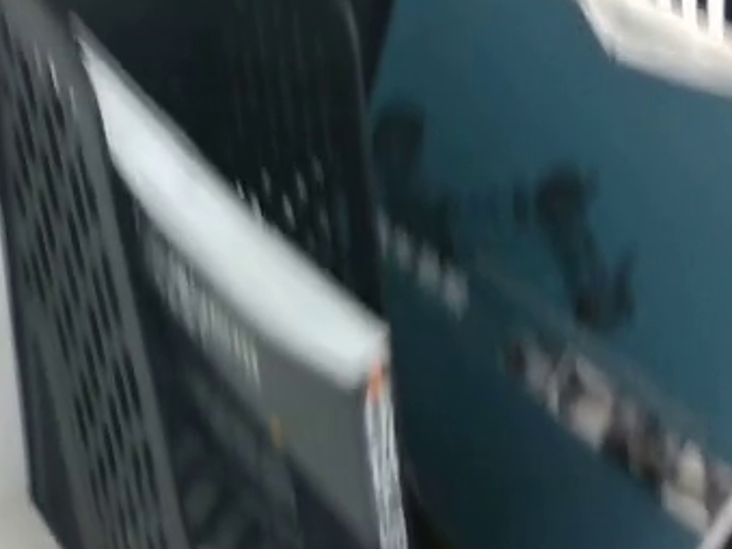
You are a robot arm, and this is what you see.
- Is it the stand seen at (74, 346) or pixel (644, 206) that's farther from the camera?
= stand seen at (74, 346)
- Give the range difference of pixel (702, 431) relative to pixel (156, 139). Give it in mm. Roughly is fine. Leave out the unit.
= 54
- Pixel (527, 483) closer than 700 millimetres to the lens?
= yes
- Quick one: depth of pixel (720, 392)? Give it in mm. Roughly is fine. Leave out the unit.
= 391
